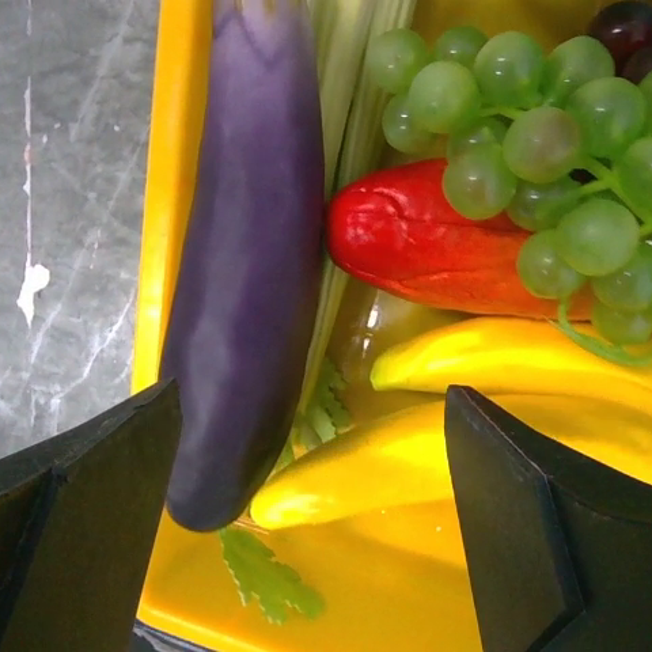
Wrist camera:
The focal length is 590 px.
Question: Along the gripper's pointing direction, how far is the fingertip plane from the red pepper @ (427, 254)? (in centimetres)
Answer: 4.8 cm.

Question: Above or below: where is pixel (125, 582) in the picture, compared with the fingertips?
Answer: Below.

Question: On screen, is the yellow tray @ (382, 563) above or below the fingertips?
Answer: Below.

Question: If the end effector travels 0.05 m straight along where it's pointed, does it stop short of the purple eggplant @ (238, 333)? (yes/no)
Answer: No.

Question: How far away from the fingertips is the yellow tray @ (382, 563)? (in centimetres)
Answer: 16.4 cm.

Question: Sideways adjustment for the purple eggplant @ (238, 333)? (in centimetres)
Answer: Left: 2.3 cm.

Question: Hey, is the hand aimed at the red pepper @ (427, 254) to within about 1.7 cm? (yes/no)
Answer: No.

